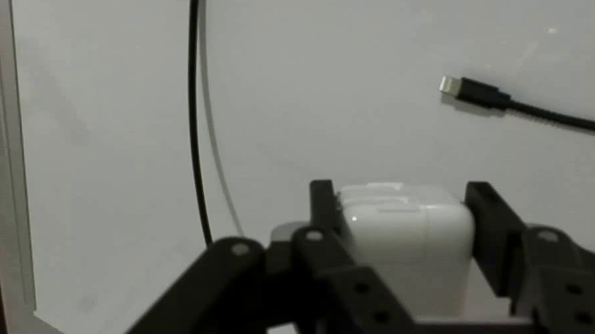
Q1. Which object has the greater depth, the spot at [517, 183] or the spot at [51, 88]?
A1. The spot at [51, 88].

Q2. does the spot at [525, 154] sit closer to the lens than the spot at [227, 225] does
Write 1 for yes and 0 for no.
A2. 1

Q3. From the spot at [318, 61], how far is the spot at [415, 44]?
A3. ~4.3 cm.

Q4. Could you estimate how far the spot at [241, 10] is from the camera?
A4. ~21.0 cm.

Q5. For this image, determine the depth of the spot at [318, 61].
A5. ~20.9 cm.

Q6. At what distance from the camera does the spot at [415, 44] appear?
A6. ~18.7 cm.

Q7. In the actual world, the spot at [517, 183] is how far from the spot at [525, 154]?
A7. ~1.5 cm.

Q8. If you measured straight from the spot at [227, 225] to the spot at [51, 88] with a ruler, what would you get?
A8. ~13.0 cm.

